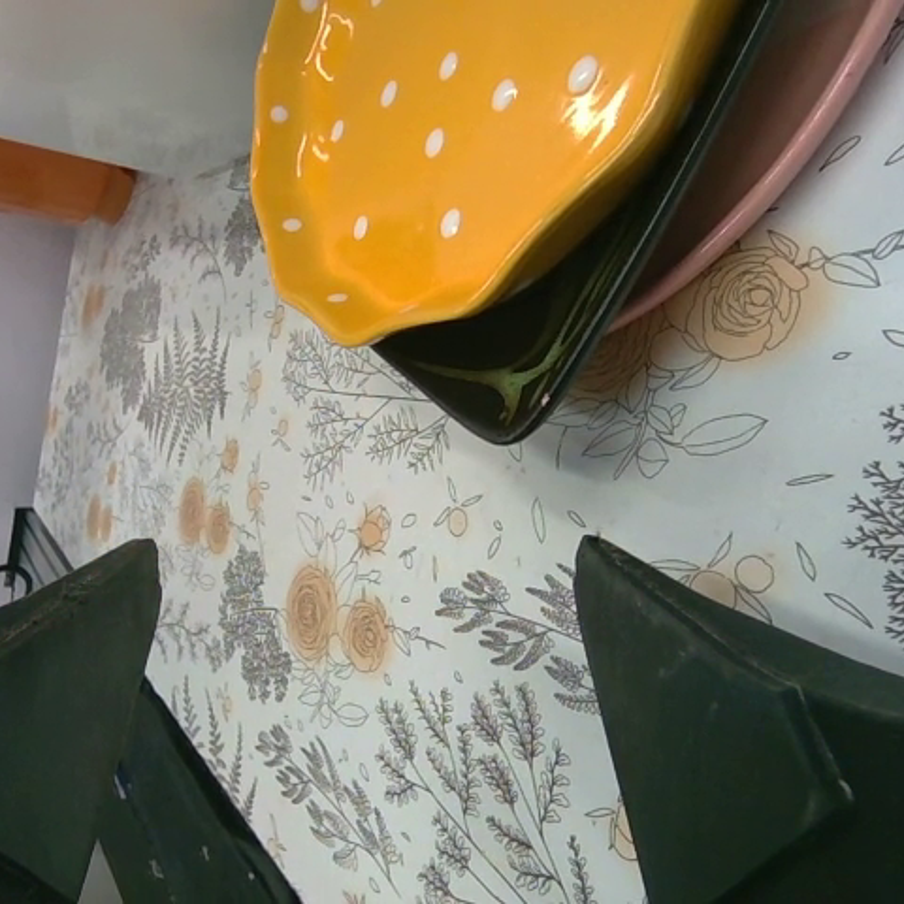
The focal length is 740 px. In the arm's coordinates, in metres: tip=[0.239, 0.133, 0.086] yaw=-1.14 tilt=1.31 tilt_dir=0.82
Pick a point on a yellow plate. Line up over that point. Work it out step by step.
Yellow plate: at (441, 145)
Going straight down, the gripper lands at: (605, 573)
Error right in the image ≈ -0.014 m
Error up in the image ≈ 0.119 m
Image right, in the arm's axes = (cos(yaw), sin(yaw)) = (cos(-1.14), sin(-1.14)) = (0.418, -0.909)
Image up, in the arm's axes = (-sin(yaw), cos(yaw)) = (0.909, 0.418)
Move = error right · image right + error up · image up = -0.014 · (0.418, -0.909) + 0.119 · (0.909, 0.418) = (0.102, 0.062) m
New position = tip + move = (0.239, 0.133) + (0.102, 0.062) = (0.341, 0.195) m
Distance to move = √(0.102² + 0.062²) = 0.119 m
Lined up before moving (within 0.02 m)? 0.119 ≥ 0.02, so no
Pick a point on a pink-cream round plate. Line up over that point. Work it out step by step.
Pink-cream round plate: at (822, 48)
Going straight down, the gripper lands at: (605, 573)
Error right in the image ≈ 0.073 m
Error up in the image ≈ 0.102 m
Image right, in the arm's axes = (cos(yaw), sin(yaw)) = (cos(-1.14), sin(-1.14)) = (0.418, -0.909)
Image up, in the arm's axes = (-sin(yaw), cos(yaw)) = (0.909, 0.418)
Move = error right · image right + error up · image up = 0.073 · (0.418, -0.909) + 0.102 · (0.909, 0.418) = (0.123, -0.024) m
New position = tip + move = (0.239, 0.133) + (0.123, -0.024) = (0.362, 0.109) m
Distance to move = √(0.123² + (-0.024)²) = 0.125 m
Lined up before moving (within 0.02 m)? 0.125 ≥ 0.02, so no
